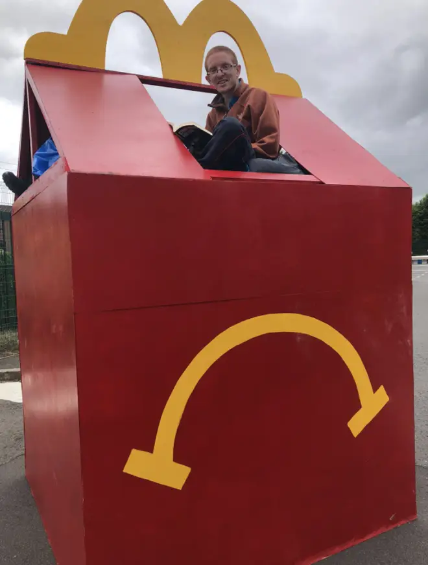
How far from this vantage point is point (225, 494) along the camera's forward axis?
1.46 metres

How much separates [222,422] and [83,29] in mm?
1756

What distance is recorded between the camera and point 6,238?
6508 millimetres

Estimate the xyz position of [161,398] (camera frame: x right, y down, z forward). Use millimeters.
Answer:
(-162, 355, 1339)

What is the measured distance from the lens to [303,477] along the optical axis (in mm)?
1609

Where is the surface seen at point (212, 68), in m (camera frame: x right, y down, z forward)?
(-0.01, -1.01, 2.06)

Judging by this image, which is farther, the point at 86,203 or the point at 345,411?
the point at 345,411

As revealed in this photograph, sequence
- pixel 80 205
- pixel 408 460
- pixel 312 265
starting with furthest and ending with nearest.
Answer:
pixel 408 460 → pixel 312 265 → pixel 80 205

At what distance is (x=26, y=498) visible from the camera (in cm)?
223

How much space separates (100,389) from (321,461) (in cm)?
91

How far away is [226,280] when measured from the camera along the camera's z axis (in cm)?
142

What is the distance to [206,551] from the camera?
1.44 m

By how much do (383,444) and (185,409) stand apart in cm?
93

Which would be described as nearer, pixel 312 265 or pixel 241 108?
pixel 312 265

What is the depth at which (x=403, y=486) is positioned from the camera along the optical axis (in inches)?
73.7

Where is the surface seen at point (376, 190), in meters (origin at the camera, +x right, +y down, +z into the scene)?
(0.64, -0.36, 1.72)

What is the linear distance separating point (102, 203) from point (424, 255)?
140 ft

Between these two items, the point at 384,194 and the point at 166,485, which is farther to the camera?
the point at 384,194

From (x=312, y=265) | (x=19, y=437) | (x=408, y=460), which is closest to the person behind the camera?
(x=312, y=265)

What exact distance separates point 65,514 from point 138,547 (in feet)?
1.04

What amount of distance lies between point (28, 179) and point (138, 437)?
1.73 m

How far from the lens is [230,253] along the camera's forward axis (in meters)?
1.43

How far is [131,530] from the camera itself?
4.30 feet
